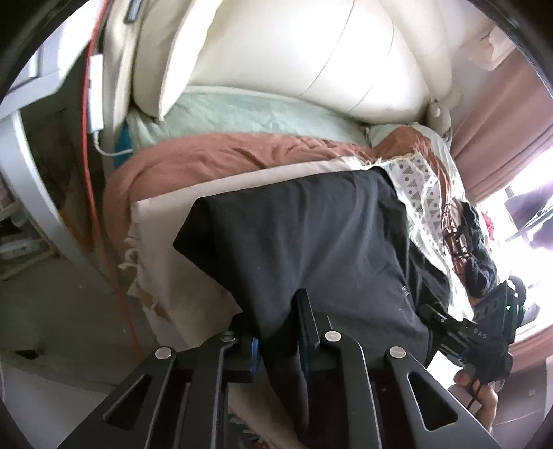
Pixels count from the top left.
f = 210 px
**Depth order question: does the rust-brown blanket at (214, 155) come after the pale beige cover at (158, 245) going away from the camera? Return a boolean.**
True

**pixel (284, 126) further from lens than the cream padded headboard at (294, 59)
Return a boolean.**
True

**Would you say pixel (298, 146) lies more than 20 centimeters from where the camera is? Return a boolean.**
True

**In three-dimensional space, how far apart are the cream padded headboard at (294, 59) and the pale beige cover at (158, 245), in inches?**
Approx. 14.9 inches.

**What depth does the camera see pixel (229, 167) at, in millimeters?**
Approx. 248 millimeters.

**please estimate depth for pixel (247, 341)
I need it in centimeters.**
Approx. 8.0 centimeters.

